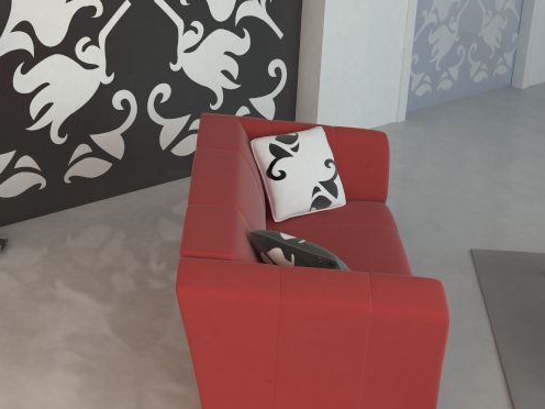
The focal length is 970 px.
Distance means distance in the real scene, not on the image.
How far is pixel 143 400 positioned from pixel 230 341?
674mm

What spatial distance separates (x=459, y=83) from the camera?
296 inches

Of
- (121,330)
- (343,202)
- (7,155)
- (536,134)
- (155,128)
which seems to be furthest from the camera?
(536,134)

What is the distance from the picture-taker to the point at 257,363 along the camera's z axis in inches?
132

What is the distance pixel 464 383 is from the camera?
400 cm

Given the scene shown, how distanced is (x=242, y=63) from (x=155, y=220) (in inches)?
46.2

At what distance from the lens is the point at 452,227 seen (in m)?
5.38

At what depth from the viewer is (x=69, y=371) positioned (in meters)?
3.95

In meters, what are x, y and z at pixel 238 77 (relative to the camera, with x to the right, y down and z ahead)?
(-0.20, -0.77, 5.85)

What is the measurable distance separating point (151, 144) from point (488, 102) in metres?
3.10

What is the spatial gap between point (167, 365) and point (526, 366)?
4.93 feet

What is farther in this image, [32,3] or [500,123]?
[500,123]

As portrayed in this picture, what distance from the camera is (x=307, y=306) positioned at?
127 inches

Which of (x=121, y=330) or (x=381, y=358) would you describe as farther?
(x=121, y=330)

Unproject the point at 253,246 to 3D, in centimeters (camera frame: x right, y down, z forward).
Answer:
(-7, 16, 364)

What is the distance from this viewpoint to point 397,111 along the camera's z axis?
6.97m

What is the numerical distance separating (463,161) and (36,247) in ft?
9.34

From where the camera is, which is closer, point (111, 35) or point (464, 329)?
point (464, 329)

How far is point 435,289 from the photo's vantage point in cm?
331

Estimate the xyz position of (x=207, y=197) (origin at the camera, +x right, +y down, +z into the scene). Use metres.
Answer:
(-0.25, -0.03, 3.77)

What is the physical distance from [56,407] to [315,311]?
1.16 m

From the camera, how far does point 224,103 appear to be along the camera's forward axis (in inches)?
230

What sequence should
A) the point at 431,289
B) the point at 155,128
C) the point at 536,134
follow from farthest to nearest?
the point at 536,134
the point at 155,128
the point at 431,289
